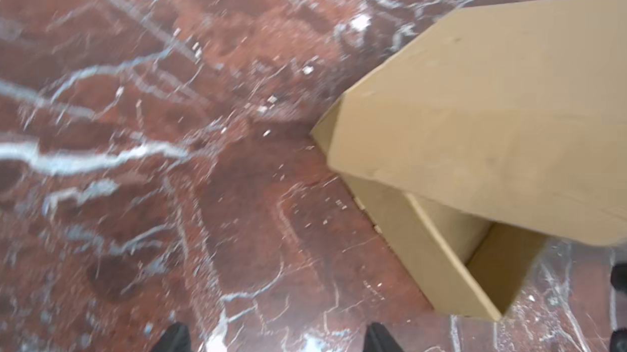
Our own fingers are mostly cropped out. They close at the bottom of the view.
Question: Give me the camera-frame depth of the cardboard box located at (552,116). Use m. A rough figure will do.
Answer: 0.13 metres

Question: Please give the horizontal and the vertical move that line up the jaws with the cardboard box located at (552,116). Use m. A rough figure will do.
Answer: 0.10 metres to the right, 0.04 metres up

